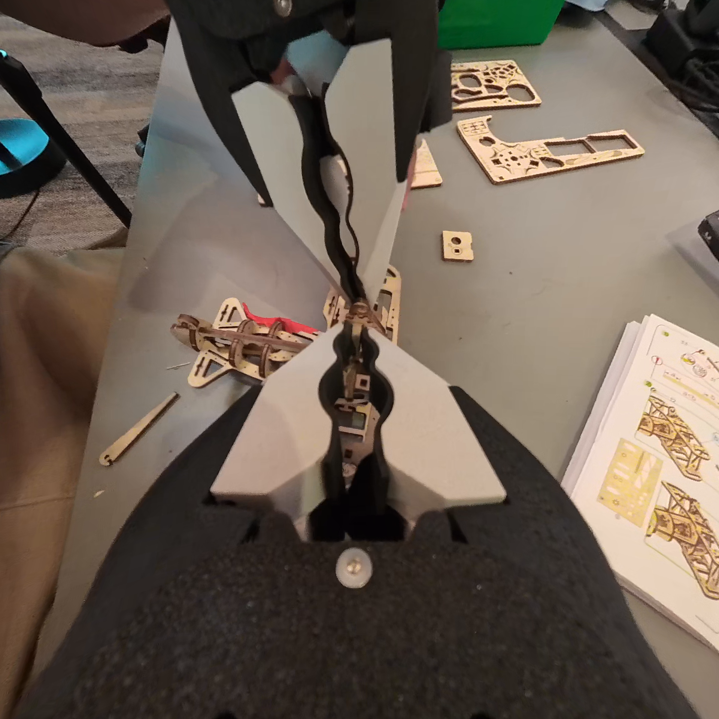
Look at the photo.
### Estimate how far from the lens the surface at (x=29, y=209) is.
1.133 metres.

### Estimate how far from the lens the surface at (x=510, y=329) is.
0.219 metres.

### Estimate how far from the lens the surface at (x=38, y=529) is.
0.169 metres.

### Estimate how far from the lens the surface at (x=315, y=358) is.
0.109 metres.

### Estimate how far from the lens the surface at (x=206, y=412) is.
0.189 metres.

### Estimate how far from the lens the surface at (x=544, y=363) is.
0.208 metres.

